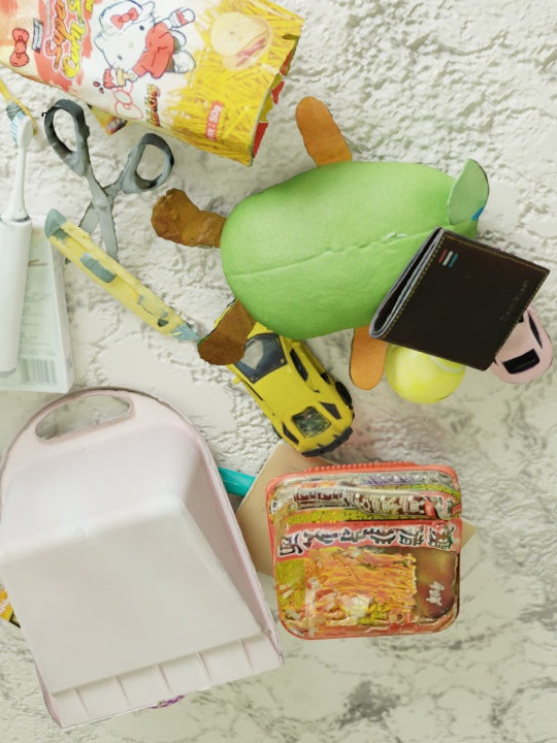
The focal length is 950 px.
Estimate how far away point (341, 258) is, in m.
0.673
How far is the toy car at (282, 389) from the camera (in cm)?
80.3
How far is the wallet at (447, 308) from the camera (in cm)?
70.2
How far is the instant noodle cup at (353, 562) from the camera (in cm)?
83.5
